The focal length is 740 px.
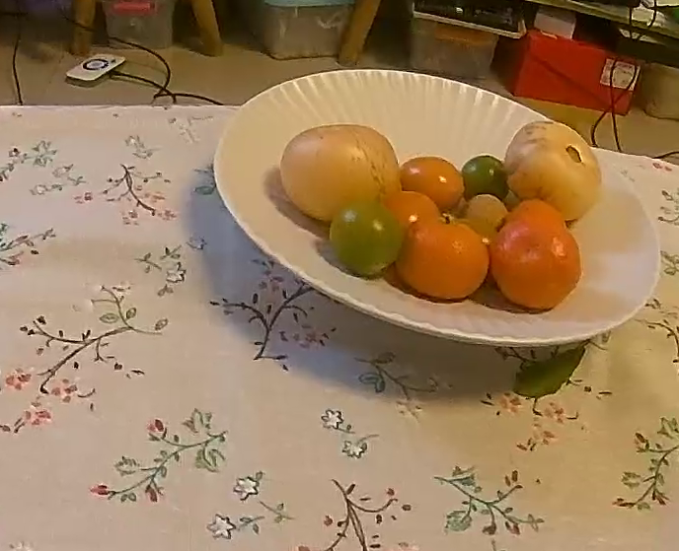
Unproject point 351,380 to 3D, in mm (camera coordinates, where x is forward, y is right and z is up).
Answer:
(293, 5, -42)

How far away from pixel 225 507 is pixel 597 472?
149mm

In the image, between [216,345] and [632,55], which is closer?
[216,345]

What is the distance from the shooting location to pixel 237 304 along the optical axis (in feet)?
1.015

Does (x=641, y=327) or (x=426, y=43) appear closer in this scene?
(x=641, y=327)

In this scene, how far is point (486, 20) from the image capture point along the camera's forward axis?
3.762 ft

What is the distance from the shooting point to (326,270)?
0.286 m

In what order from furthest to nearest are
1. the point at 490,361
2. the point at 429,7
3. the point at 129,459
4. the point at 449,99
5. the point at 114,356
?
the point at 429,7 > the point at 449,99 > the point at 490,361 > the point at 114,356 > the point at 129,459

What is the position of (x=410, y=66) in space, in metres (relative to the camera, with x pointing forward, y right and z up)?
(1.236, 0.128, 0.364)

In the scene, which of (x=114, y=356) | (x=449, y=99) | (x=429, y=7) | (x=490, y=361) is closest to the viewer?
(x=114, y=356)

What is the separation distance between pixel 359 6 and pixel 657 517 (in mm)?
1040

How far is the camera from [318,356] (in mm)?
300

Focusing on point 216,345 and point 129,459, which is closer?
point 129,459

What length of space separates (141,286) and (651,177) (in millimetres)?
330

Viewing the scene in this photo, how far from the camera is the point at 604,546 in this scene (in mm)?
251

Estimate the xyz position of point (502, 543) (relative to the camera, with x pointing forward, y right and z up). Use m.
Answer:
(0.247, 0.061, -0.093)

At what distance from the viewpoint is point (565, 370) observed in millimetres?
308

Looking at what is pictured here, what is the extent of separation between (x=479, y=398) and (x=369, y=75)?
0.197 m

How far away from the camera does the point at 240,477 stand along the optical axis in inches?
9.86

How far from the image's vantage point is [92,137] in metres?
0.398

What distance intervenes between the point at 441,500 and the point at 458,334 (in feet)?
0.198

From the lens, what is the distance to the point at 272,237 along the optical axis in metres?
0.291

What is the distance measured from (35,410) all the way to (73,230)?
10.1cm
